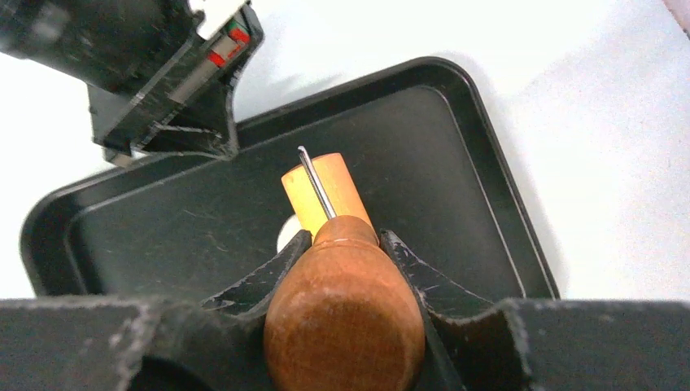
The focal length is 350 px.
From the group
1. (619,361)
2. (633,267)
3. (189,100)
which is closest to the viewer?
(619,361)

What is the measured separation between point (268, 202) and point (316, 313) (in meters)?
0.215

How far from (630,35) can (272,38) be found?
1.035 feet

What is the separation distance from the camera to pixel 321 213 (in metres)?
0.202

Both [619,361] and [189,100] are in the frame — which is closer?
[619,361]

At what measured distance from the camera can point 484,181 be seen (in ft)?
0.943

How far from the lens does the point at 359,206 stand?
0.208 meters

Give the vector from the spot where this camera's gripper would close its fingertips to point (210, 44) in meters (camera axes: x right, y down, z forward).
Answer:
(-0.059, -0.083, 0.000)

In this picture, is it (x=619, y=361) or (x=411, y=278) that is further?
(x=411, y=278)

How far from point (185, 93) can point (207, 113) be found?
4.7cm

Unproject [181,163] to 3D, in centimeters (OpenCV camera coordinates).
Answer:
(-12.7, -2.6, 26.4)

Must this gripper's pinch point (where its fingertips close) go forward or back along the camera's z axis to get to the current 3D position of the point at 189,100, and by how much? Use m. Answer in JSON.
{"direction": "forward", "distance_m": 0.023}

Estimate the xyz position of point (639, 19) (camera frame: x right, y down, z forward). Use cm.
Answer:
(26.2, -16.0, 31.1)

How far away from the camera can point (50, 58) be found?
0.134 m

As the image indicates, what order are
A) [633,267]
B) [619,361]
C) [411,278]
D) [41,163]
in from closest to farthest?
1. [619,361]
2. [411,278]
3. [41,163]
4. [633,267]

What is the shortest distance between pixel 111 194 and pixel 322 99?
17.3 centimetres

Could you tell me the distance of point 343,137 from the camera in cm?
28.1

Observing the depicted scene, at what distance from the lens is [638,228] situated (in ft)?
0.985

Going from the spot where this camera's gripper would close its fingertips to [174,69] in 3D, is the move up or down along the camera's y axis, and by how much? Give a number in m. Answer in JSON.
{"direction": "up", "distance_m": 0.073}

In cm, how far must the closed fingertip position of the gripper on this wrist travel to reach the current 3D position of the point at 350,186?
6.4

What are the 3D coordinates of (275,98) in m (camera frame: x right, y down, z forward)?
(-0.058, -0.079, 0.278)

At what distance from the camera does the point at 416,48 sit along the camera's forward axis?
0.955 ft

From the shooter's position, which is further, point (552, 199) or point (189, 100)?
point (552, 199)

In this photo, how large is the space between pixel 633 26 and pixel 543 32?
8.6 cm

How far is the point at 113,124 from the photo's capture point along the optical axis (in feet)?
0.539

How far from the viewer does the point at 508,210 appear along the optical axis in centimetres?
28.1
